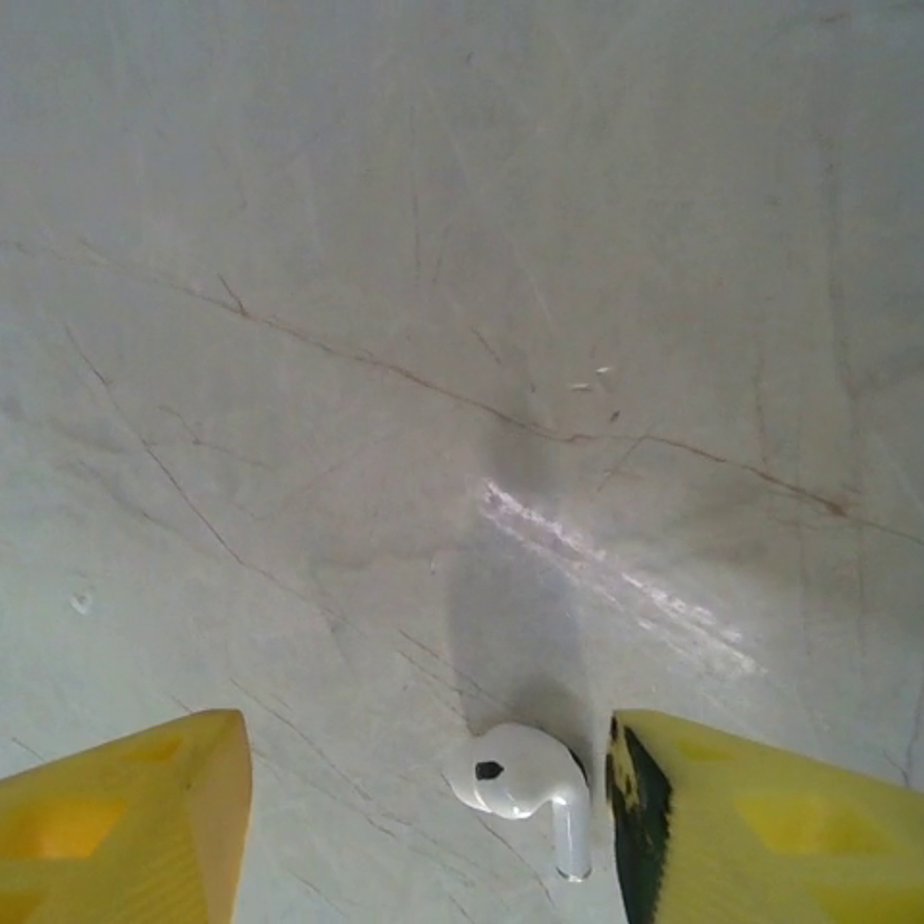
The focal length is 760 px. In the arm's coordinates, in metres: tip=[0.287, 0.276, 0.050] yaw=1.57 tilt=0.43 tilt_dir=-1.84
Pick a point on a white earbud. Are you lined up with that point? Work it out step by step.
White earbud: at (507, 770)
Spot straight below the gripper: (519, 601)
Offset right in the picture ≈ 0.001 m
Offset up in the picture ≈ -0.029 m
Picture right, in the arm's axes = (cos(yaw), sin(yaw)) = (cos(1.57), sin(1.57)) = (0.001, 1.000)
Picture up, in the arm's axes = (-sin(yaw), cos(yaw)) = (-1.000, 0.001)
Move = offset right × picture right + offset up × picture up = 0.001 × (0.001, 1.000) + (-0.029) × (-1.000, 0.001) = (0.029, 0.001) m
Target = tip + move = (0.287, 0.276) + (0.029, 0.001) = (0.316, 0.277) m
Distance to move = √(0.029² + 0.001²) = 0.029 m
Lined up (within 0.02 m)? 0.029 ≥ 0.02, so no
